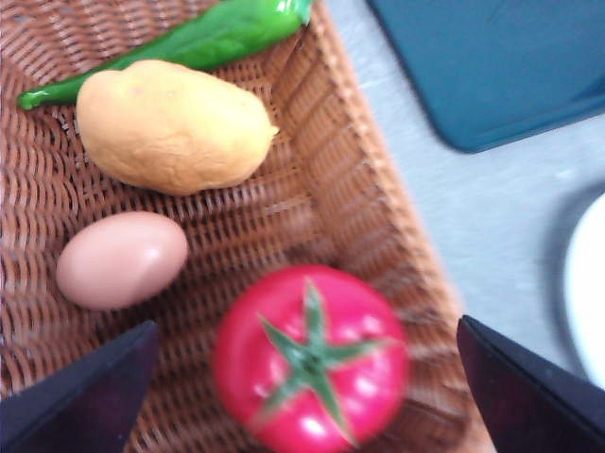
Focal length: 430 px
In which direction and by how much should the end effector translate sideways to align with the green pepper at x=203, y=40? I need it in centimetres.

That's 6.0 centimetres to the left.

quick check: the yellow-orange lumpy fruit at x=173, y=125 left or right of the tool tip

That's left.

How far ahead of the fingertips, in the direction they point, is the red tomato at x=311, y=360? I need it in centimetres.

It's 3.1 centimetres.

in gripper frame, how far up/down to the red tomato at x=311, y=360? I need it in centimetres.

Go 3.5 centimetres down.

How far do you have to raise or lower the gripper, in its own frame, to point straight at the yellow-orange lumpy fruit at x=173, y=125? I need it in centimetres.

It's 4.5 centimetres up.

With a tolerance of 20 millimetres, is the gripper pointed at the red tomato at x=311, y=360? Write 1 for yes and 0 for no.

0

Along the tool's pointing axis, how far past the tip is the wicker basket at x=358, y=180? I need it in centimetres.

11.2 centimetres along the approach axis.

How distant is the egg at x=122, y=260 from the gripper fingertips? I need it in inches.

Around 4.6 inches, I'd say.

